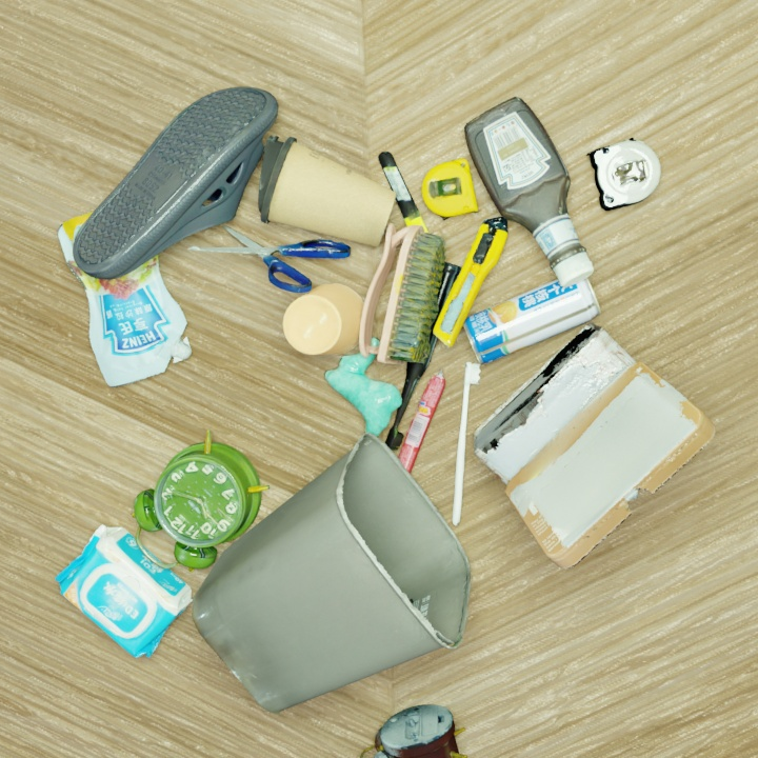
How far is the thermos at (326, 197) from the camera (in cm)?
100.3
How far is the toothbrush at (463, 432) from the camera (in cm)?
104.6
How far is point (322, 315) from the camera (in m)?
0.957
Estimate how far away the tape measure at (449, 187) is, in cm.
101.1
